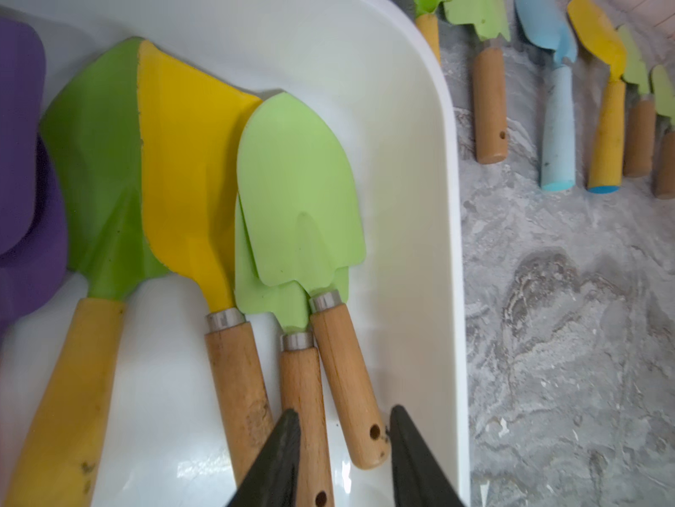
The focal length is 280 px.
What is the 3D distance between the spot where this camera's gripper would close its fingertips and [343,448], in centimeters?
9.5

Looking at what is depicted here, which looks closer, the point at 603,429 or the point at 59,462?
the point at 59,462

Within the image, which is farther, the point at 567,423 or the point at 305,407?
the point at 567,423

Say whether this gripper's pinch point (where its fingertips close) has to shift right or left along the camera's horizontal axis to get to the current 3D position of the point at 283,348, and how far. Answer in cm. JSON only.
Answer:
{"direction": "left", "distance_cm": 3.0}

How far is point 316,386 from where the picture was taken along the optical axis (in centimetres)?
14.3

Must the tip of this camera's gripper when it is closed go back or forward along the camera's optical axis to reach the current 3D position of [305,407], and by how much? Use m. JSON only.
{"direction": "forward", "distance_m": 0.044}

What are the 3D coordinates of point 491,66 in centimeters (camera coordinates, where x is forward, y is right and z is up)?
(21.5, 11.7, 13.3)

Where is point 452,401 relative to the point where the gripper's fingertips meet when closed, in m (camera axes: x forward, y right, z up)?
(0.027, 0.048, -0.008)

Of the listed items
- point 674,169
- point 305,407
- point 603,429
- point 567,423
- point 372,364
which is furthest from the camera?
point 674,169

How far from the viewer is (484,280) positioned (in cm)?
22.7

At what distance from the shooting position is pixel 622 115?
276mm

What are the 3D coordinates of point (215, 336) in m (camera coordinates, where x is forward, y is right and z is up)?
(0.125, -0.053, -0.034)

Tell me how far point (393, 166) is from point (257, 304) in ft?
0.32

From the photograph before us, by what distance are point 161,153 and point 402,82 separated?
10.8cm

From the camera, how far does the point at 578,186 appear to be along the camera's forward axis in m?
0.29

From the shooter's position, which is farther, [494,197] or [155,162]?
[494,197]

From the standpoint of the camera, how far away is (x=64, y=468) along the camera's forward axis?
9.9cm

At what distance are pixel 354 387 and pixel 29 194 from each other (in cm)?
15.5

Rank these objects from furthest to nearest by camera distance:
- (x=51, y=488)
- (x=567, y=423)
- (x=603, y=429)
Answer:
(x=603, y=429) > (x=567, y=423) > (x=51, y=488)

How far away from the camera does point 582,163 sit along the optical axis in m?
0.29

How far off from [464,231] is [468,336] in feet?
0.25

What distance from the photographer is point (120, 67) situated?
0.13 meters

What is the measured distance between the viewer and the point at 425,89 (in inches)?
5.06

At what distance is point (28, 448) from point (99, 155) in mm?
108

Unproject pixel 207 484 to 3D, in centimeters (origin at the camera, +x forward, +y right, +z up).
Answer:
(14.0, -6.4, -10.7)

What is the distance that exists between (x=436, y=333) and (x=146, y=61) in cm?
15.4

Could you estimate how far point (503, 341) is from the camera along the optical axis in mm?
232
